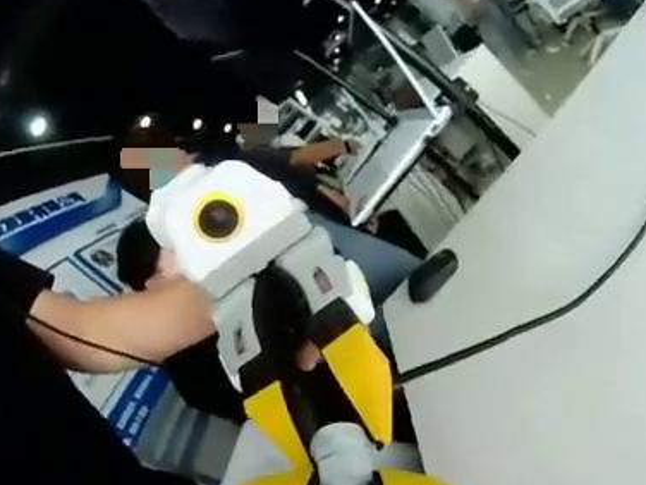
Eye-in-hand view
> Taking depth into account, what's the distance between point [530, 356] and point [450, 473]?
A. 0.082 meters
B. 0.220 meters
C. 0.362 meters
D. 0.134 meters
D
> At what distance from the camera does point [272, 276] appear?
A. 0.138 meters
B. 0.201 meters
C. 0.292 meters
B
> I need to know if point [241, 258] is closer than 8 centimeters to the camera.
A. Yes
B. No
B
